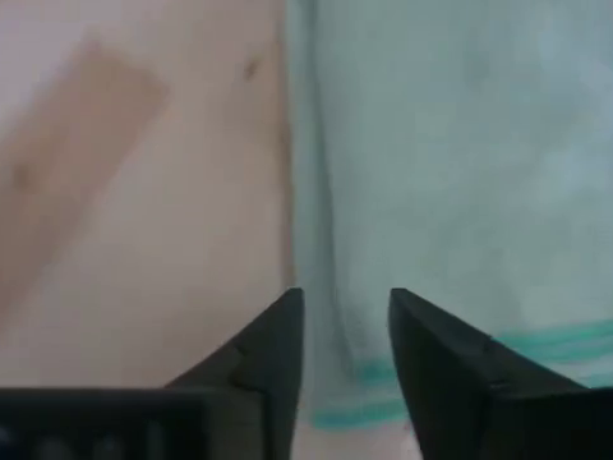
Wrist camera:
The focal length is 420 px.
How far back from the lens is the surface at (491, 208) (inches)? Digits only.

7.5

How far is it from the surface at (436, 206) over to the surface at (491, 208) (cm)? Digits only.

2.9

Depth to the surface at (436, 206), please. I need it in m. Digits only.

0.184

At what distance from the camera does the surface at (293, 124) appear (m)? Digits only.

0.174

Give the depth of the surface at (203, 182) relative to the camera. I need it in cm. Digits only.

15.8

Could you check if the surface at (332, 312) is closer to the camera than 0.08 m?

no

